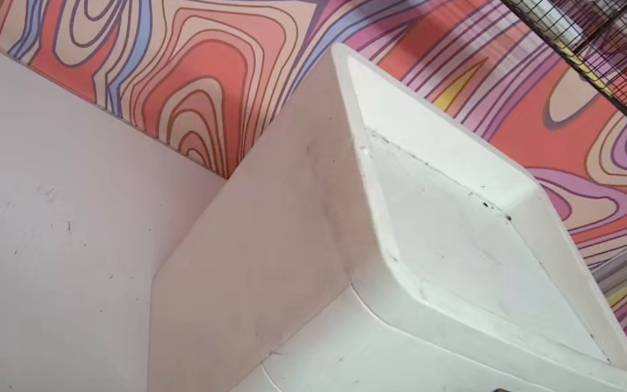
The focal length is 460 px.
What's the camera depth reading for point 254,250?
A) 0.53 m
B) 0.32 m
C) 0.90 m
B) 0.32 m
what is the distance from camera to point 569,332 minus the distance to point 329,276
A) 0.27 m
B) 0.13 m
B) 0.13 m
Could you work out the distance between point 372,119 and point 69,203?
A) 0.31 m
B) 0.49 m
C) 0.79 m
A) 0.31 m
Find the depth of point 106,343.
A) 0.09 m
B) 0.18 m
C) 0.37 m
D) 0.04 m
C) 0.37 m
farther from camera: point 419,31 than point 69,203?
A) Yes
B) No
A) Yes
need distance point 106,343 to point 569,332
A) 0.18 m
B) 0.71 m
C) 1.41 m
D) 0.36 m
D) 0.36 m
